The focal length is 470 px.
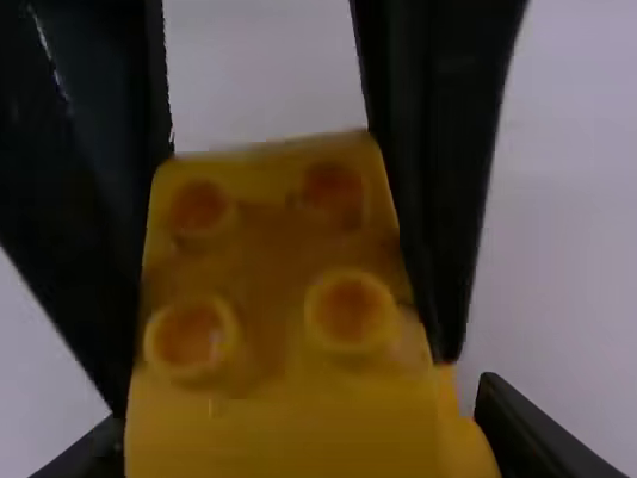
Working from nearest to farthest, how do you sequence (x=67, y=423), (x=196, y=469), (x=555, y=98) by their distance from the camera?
(x=196, y=469) < (x=67, y=423) < (x=555, y=98)

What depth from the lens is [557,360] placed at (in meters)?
0.110

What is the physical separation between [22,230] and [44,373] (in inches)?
3.59

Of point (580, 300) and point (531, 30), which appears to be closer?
point (580, 300)

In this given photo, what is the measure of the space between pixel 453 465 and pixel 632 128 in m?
0.148

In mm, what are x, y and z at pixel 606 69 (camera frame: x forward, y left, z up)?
(177, -111, 66)

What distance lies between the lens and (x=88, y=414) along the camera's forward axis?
0.370 ft

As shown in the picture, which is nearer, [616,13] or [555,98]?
[555,98]

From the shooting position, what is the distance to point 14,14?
45 mm

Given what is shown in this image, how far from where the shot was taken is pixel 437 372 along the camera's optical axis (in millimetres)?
56

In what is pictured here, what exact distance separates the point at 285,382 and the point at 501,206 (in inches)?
4.28

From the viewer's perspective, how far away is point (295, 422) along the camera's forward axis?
0.051 meters

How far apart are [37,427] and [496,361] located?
0.111 metres

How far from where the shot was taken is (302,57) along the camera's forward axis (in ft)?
0.655

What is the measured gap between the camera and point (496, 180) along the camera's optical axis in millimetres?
147

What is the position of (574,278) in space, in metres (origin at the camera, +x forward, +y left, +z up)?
(0.123, -0.068, -0.010)

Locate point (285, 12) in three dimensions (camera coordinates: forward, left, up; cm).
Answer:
(22.5, 1.6, 11.0)

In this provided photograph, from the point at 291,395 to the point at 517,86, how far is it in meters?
0.164

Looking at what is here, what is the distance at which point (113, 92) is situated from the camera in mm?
60

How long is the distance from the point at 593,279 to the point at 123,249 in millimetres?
117

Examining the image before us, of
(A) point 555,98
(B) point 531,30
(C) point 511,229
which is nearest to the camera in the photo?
(C) point 511,229

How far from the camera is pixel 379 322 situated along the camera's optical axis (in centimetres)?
5.4

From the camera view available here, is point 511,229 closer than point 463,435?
No
